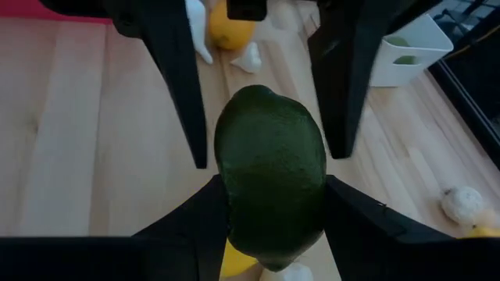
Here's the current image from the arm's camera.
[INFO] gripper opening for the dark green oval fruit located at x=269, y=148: 3.7 centimeters
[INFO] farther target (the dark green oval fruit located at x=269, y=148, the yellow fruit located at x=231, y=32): The yellow fruit
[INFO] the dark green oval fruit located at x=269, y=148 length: 7.4 centimeters
